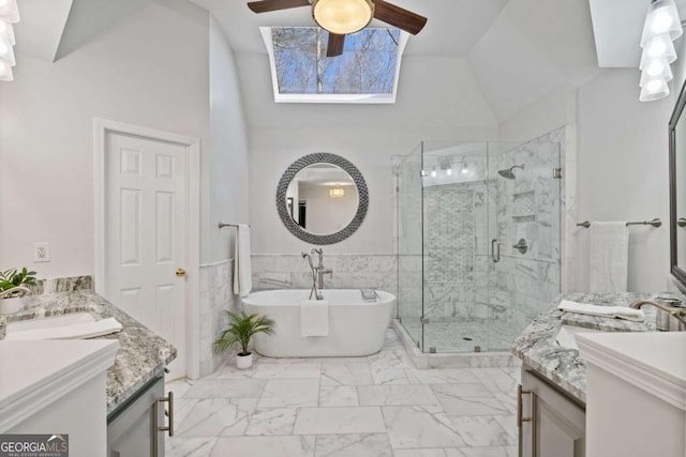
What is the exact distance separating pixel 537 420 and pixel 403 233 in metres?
3.04

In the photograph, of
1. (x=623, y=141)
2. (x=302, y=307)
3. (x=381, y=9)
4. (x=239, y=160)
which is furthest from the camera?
(x=239, y=160)

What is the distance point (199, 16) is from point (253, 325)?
269 cm

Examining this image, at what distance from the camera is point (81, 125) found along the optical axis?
7.31 feet

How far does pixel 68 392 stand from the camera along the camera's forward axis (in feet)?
2.00

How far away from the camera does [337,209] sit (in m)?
4.14

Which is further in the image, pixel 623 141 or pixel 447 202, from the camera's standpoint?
pixel 447 202

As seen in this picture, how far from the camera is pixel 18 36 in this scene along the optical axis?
6.40ft

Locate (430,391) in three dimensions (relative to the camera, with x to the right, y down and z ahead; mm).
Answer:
(666, 1242, 2527)

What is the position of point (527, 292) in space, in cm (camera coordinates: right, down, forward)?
(185, 64, 331)

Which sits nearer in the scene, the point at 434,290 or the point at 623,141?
the point at 623,141

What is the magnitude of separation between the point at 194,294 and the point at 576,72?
3665 mm

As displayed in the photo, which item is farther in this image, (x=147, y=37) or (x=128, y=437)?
(x=147, y=37)

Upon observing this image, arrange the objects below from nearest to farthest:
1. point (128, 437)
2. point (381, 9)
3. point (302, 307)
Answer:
point (128, 437) → point (381, 9) → point (302, 307)

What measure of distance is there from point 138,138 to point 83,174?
0.48 metres

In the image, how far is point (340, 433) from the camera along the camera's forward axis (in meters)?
2.01

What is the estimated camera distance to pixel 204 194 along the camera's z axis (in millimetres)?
2805

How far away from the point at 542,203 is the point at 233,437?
3178 mm

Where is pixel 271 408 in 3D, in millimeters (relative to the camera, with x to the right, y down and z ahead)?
(-495, 1250, 2303)

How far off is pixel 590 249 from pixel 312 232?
2.78 meters

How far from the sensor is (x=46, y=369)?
0.57 meters

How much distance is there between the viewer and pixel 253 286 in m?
4.09

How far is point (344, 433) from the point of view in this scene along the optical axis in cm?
201
